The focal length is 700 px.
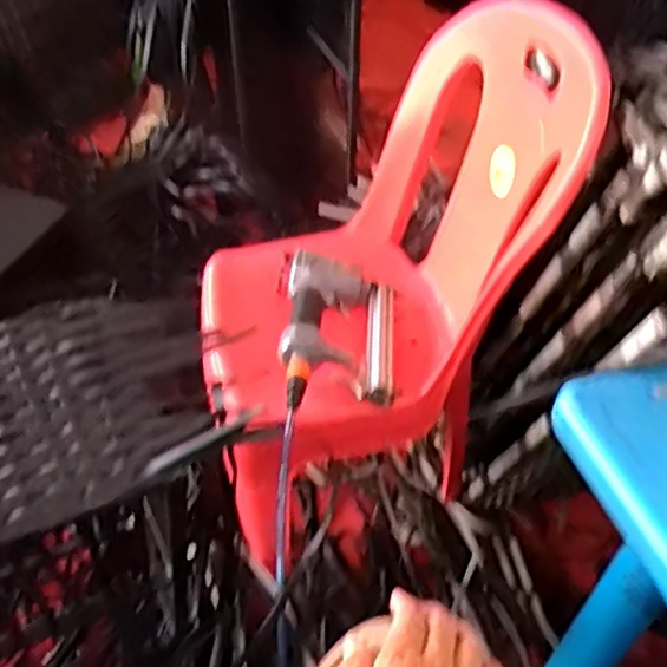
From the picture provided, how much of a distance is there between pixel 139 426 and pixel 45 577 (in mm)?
547

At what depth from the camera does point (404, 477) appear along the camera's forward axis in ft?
3.73

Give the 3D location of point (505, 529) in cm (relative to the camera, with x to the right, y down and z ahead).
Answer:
(26.0, 29.6, 105.9)

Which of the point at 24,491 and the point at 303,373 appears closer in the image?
the point at 24,491

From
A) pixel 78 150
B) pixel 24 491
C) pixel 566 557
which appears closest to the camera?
pixel 24 491

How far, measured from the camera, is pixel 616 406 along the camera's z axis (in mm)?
611

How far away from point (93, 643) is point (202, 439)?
53.7 cm

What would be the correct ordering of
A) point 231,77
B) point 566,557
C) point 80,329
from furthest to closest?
point 231,77 > point 566,557 > point 80,329

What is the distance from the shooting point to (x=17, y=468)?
506 mm

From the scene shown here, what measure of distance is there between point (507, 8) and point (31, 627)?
961mm

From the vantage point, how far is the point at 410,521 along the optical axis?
1.06m

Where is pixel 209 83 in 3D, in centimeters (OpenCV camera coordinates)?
(-28.7, -57.8, 161.6)

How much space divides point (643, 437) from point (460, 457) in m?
0.46

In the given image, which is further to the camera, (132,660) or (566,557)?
(566,557)

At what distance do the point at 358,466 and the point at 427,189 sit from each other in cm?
44.7

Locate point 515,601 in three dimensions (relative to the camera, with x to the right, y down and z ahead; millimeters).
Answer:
(250, 369, 965)

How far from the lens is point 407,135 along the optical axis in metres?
0.92

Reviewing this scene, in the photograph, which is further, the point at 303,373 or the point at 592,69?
the point at 303,373

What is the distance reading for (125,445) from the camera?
1.745 feet

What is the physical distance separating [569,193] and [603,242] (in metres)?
0.11

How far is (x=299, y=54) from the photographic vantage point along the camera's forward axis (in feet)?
5.18

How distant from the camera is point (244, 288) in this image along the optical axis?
973 millimetres

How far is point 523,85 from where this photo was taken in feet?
2.53
